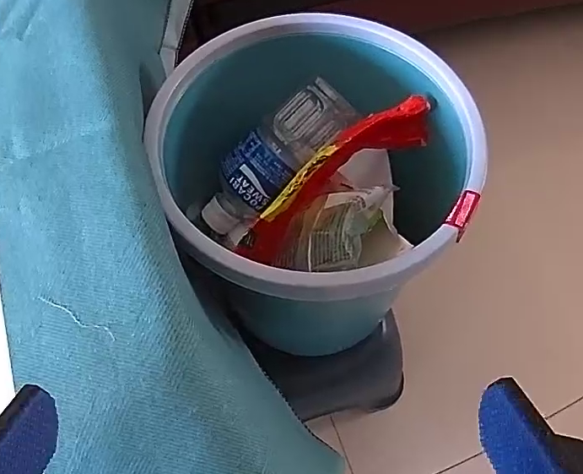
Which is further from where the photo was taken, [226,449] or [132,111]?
[132,111]

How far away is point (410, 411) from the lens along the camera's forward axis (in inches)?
26.10

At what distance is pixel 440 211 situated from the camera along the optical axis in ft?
1.250

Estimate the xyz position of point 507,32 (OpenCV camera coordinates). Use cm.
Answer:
(45.3, -42.4, 95.5)

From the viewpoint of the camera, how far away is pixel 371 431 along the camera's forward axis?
654mm

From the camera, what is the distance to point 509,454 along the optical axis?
0.093 meters

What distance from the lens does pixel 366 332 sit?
0.491 metres

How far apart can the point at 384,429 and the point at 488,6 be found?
2.268ft

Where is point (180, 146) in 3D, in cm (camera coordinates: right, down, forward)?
(-8.4, -6.9, 38.4)

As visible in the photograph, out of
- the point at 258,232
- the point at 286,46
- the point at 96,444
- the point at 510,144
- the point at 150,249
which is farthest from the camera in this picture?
the point at 510,144

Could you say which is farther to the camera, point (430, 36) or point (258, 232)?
point (430, 36)

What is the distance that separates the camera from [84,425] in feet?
0.690

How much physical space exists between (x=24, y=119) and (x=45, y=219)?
79mm

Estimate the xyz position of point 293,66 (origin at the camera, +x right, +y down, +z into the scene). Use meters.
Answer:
(0.002, -0.143, 0.420)

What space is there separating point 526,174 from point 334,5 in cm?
42.4

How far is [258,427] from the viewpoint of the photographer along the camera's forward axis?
0.773ft

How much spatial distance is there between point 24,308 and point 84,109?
0.123 m

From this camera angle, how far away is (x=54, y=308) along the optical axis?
23.2cm

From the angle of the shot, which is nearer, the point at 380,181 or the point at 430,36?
the point at 380,181

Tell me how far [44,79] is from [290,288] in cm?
20.7

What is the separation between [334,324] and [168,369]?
210 mm

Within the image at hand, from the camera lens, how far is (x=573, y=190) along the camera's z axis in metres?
0.799

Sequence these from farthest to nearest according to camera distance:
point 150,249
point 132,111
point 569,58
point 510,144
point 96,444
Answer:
point 569,58 → point 510,144 → point 132,111 → point 150,249 → point 96,444
